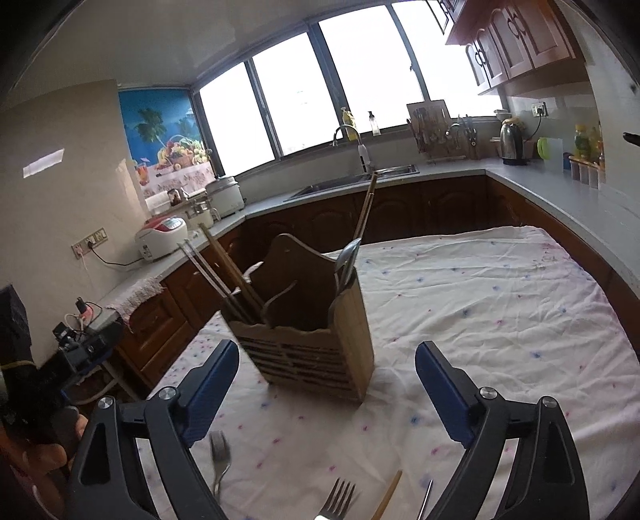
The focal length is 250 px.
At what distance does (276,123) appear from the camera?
5.878ft

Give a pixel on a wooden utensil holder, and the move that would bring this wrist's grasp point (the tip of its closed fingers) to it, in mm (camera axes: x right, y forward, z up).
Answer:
[315, 343], offset (-9, 89, -27)

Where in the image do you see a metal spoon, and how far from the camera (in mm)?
(348, 256), 203 mm

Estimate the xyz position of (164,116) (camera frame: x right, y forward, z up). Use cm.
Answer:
(-138.1, 144.7, 135.6)

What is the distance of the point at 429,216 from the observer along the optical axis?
3.799 feet

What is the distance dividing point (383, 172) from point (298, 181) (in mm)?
769

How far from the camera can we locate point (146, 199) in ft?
4.357

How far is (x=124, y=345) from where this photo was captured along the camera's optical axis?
0.694 metres

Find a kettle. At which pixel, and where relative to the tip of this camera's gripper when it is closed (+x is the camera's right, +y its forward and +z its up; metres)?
(510, 145), offset (0.936, 0.719, 0.683)

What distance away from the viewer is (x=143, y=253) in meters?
1.169

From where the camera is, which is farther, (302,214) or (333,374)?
(302,214)

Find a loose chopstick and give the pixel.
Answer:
(388, 497)

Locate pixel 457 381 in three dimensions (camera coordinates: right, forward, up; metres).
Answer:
(0.049, 0.076, -0.040)

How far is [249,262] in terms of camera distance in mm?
1478

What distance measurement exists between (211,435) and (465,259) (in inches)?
20.40

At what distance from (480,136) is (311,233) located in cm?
128.8

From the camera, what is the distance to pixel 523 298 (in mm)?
285

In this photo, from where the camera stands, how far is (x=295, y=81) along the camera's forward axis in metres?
1.549

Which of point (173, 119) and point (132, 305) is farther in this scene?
point (173, 119)

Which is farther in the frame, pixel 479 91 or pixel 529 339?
pixel 479 91

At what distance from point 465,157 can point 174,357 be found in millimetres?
1932
